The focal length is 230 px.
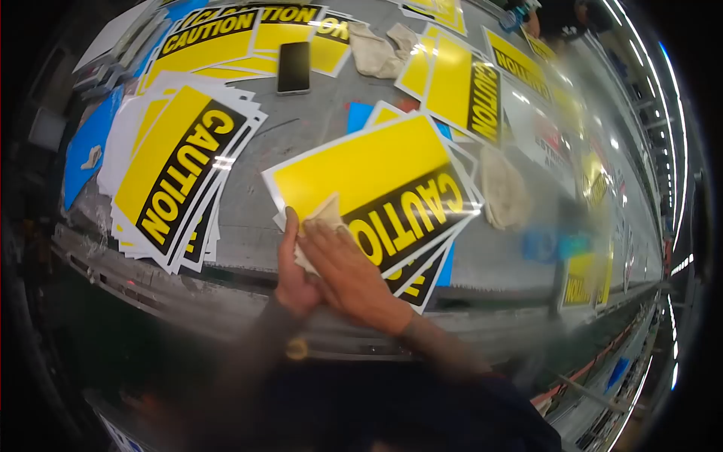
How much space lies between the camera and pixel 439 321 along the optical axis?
0.426 m

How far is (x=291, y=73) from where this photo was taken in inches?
15.48

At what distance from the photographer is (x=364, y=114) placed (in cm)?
42.1

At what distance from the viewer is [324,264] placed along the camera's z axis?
0.314 meters

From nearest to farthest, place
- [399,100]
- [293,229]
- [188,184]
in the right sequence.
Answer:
[293,229]
[188,184]
[399,100]

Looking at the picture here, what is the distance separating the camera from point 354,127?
0.418 metres

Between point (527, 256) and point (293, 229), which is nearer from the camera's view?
point (293, 229)

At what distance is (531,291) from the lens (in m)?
0.476

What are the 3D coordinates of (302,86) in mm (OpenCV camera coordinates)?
(-106, -287, 399)

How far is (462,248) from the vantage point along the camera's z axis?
0.451m

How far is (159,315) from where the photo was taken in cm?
33.8

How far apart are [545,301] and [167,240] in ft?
3.156

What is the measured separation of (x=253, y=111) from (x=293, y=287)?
1.124 feet

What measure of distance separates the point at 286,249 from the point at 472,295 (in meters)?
0.401

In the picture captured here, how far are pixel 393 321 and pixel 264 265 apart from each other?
0.797 feet

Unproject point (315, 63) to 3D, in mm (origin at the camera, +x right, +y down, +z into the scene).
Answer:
(-88, -366, 414)

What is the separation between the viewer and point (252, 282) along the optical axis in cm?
53.1

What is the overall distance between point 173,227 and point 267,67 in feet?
1.268

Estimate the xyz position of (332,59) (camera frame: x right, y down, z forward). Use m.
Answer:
(-0.051, -0.380, 0.419)

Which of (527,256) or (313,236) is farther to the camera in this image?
(527,256)

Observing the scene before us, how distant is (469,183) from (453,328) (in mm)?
308

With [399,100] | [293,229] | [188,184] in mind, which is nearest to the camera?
[293,229]
